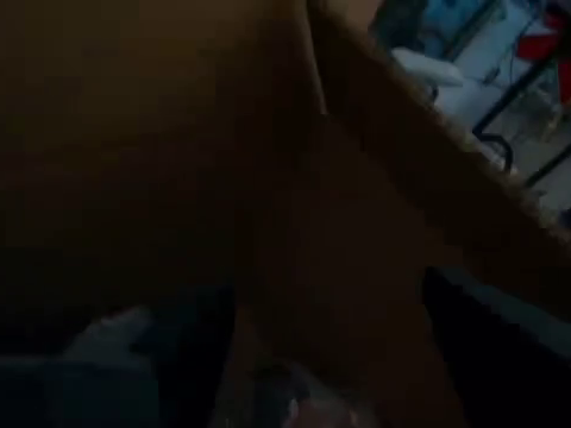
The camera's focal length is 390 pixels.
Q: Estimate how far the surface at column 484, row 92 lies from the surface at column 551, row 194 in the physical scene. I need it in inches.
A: 33.1 in.
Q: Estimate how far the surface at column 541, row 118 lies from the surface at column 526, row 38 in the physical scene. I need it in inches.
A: 20.0 in.
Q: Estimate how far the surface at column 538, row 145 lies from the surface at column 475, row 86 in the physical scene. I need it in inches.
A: 23.4 in.
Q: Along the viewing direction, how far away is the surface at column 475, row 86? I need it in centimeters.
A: 229.6 cm.
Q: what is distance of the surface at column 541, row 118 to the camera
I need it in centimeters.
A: 202.5 cm.
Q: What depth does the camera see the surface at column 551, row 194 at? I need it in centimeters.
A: 168.8 cm.
